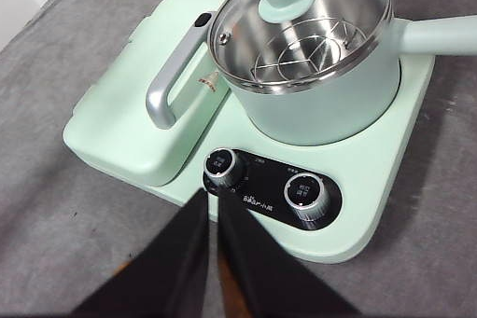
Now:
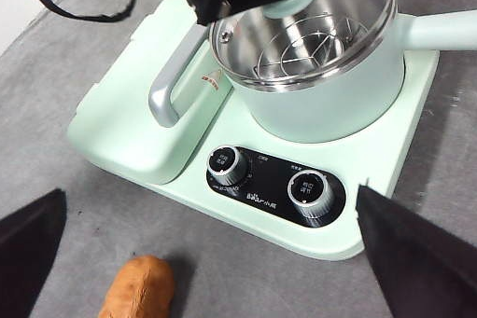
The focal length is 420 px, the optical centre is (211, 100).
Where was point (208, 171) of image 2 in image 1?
[205, 173]
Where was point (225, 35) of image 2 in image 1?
[223, 37]
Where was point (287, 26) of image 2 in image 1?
[284, 29]
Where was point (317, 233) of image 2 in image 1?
[313, 236]
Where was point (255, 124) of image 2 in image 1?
[252, 126]
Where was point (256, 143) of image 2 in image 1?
[253, 145]
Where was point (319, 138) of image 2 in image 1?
[316, 141]
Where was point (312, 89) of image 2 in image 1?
[308, 92]
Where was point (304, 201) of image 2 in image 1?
[301, 204]
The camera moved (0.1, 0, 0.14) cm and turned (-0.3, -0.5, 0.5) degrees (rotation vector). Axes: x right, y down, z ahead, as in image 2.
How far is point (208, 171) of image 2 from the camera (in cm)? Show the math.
In image 1: (205, 173)
Lens distortion: small
With the camera's turn undone = (205, 173) rotated by (0.3, 0.5, -0.5) degrees = (209, 171)
Parallax in x = 209 - 208 = 1 px, too small to triangulate
Depth ≈ 40.5 cm
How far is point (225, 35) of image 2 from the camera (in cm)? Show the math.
In image 1: (223, 37)
Lens distortion: small
With the camera's turn undone = (223, 37) rotated by (0.3, 0.5, -0.5) degrees = (226, 35)
Parallax in x = 226 - 225 = 1 px, too small to triangulate
Depth ≈ 38.6 cm
